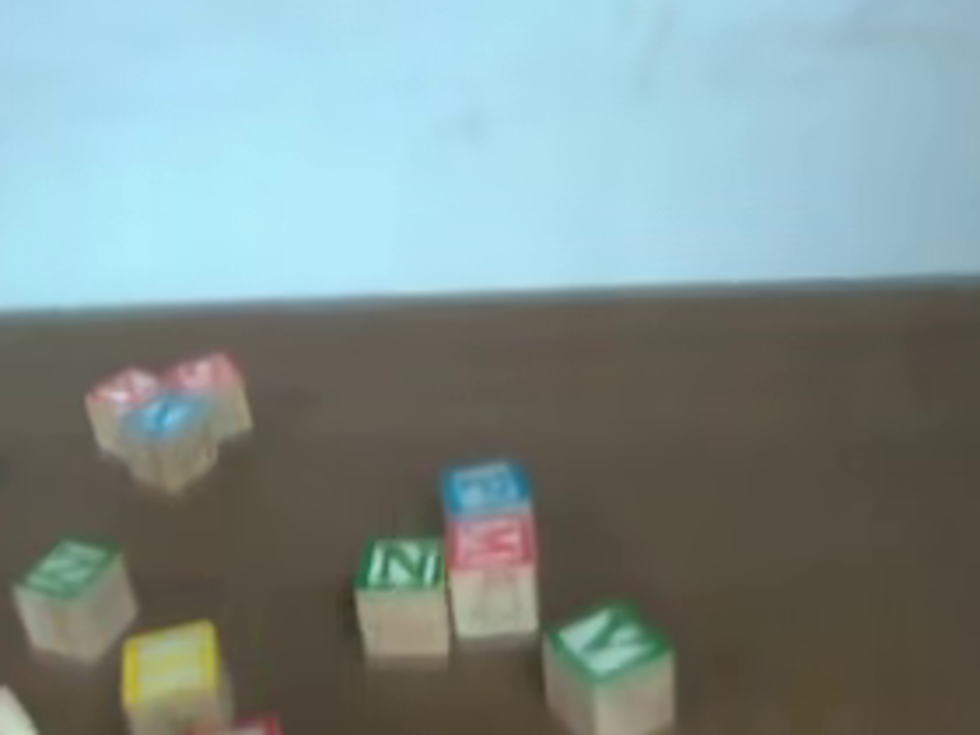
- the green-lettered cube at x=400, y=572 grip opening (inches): 1.2
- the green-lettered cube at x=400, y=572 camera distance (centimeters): 40.0
